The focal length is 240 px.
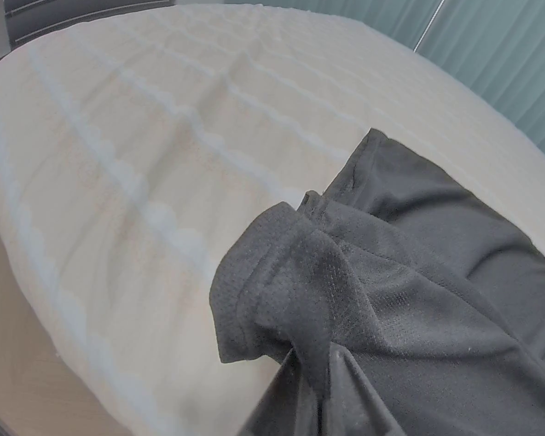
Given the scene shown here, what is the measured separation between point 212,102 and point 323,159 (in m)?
0.12

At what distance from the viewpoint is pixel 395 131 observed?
0.28 m

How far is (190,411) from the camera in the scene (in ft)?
0.30

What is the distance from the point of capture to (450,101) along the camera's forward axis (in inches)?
19.15

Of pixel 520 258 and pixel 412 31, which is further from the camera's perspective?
pixel 412 31

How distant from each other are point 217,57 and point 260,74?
71 millimetres

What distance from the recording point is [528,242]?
175mm

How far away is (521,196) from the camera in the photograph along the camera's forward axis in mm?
285

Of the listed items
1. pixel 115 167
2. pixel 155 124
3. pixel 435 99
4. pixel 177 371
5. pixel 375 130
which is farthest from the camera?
pixel 435 99

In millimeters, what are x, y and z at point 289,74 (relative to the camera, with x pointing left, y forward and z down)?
(-18, 305, -199)

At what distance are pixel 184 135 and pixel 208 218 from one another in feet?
0.28

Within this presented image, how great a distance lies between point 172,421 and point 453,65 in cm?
177.2

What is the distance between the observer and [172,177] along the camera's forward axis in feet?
0.54

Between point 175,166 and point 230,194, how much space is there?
0.05m

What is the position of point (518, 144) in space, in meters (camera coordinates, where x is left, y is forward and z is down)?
(-0.788, 0.507, -0.258)

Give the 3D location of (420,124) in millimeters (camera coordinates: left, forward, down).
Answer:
(-227, 317, -151)

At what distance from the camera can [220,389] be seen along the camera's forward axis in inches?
3.85

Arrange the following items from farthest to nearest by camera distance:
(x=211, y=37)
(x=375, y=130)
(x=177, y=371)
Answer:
(x=211, y=37) → (x=375, y=130) → (x=177, y=371)

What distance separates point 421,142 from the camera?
280 mm

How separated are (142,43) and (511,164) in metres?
0.75

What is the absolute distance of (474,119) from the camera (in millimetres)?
462

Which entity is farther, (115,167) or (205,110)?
(205,110)

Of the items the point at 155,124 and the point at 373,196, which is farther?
the point at 155,124
